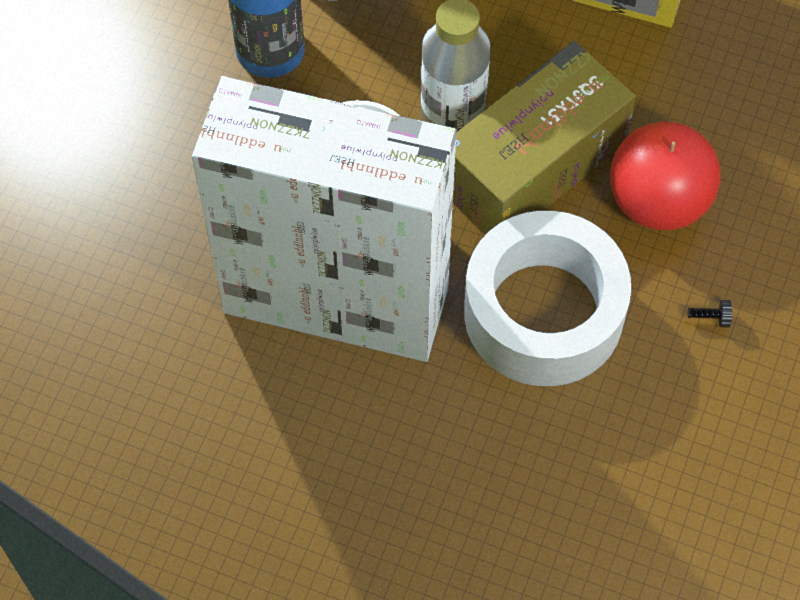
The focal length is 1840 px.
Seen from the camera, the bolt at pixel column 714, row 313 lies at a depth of 1.29 m.
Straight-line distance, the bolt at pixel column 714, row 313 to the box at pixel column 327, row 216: 0.32 m.
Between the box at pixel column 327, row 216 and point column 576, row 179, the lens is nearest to the box at pixel column 327, row 216.
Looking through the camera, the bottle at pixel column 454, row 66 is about 1.29 m away.
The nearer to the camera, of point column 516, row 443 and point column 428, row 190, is point column 428, row 190.
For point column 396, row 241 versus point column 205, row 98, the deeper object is point column 205, row 98.
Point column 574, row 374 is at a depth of 1.27 m.
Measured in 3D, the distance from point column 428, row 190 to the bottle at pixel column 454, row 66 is 0.21 m.
